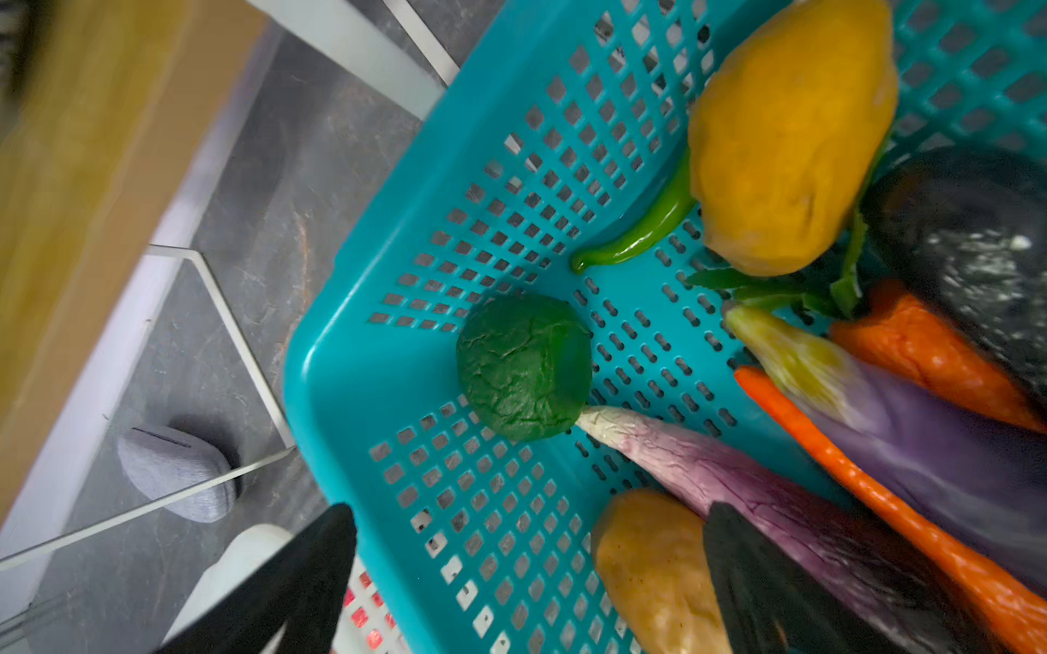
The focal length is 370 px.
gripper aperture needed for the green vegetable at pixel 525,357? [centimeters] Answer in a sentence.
My estimate is 6.4 cm.
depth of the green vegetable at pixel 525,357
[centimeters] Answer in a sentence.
I'd estimate 15.2 cm.
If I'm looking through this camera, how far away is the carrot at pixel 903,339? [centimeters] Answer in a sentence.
I'd say 12.8 cm.
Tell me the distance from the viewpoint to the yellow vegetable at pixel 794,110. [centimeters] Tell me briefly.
10.8 cm.
